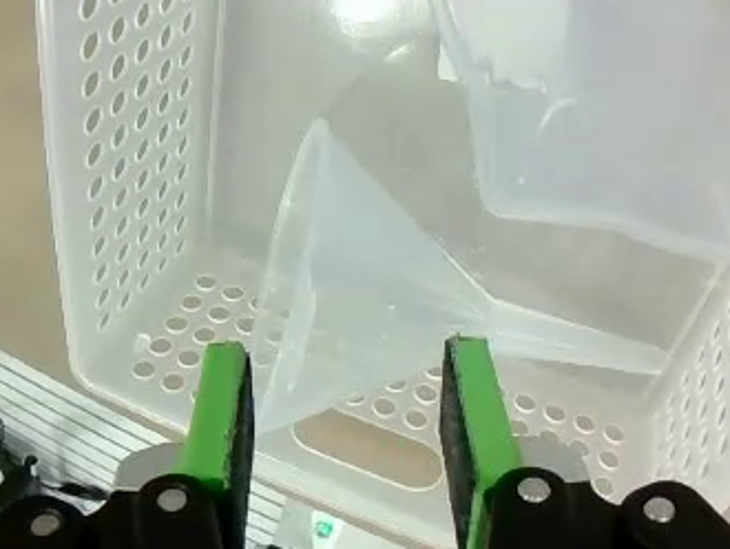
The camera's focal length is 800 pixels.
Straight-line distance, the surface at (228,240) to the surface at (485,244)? 10.2cm
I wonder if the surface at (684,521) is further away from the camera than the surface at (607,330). Nope
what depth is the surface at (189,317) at 29.8cm
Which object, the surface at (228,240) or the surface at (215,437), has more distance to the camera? The surface at (228,240)
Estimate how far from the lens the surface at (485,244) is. 27.6cm
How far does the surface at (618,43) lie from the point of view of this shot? 21.7cm
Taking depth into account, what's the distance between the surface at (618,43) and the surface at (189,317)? 18.1cm
